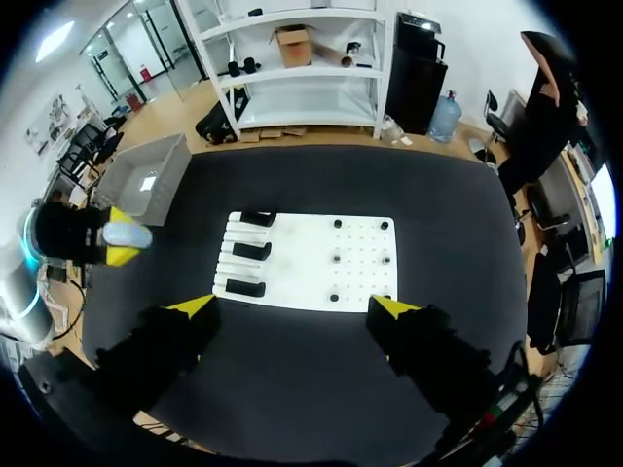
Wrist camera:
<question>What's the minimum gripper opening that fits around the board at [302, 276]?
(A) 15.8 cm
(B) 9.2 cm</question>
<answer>(A)</answer>
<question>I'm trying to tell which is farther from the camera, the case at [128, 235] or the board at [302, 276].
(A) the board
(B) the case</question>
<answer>(A)</answer>
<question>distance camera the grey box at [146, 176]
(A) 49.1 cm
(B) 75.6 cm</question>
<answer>(A)</answer>
